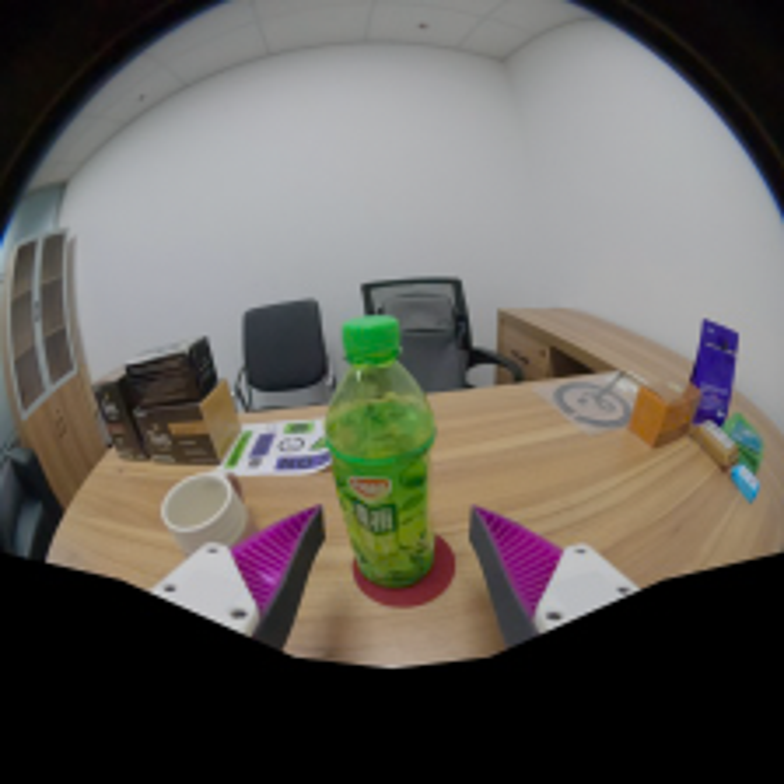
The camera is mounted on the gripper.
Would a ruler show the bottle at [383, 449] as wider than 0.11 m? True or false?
False

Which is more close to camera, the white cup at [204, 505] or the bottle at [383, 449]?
The bottle

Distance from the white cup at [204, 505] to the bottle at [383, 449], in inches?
8 in

